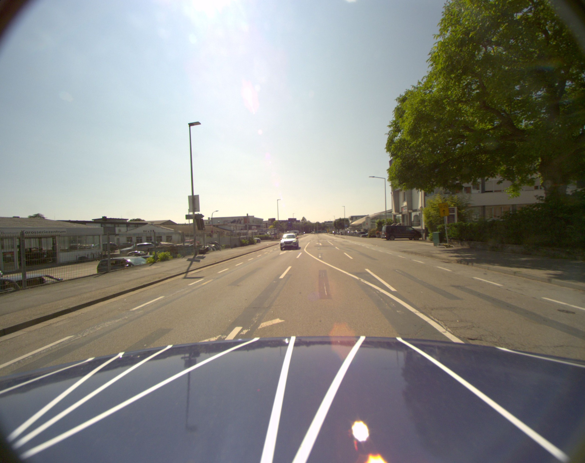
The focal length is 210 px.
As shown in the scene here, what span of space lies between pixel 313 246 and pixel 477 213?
1941cm

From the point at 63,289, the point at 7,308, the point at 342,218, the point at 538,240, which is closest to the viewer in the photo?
the point at 7,308

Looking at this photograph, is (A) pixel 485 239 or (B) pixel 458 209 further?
(B) pixel 458 209

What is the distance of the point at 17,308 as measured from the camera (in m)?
4.98

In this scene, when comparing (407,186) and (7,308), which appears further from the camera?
(407,186)

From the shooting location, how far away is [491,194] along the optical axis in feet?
84.5

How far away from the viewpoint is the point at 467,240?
41.4 ft

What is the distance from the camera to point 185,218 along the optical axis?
14504 millimetres

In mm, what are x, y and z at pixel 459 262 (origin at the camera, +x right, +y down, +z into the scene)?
(7784, 1322, 9619)

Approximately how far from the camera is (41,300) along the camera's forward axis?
5.58 m

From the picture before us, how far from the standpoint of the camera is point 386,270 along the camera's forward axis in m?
8.33

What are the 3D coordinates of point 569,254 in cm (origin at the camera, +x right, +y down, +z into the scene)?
(1015, 77, 754)

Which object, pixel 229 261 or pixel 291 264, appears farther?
pixel 229 261

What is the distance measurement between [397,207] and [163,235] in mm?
55439

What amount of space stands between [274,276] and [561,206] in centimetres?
1159

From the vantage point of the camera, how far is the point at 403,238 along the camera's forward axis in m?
26.6

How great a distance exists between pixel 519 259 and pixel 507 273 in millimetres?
3184

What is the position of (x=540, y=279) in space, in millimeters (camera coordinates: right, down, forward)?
(7259, 1357, 6047)

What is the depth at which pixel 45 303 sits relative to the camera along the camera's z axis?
533 centimetres

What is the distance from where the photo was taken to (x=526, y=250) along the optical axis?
357 inches

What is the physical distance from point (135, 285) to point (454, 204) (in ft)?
98.5

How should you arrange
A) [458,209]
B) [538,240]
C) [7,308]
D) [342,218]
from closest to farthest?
1. [7,308]
2. [538,240]
3. [458,209]
4. [342,218]

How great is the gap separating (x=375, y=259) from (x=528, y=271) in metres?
5.50
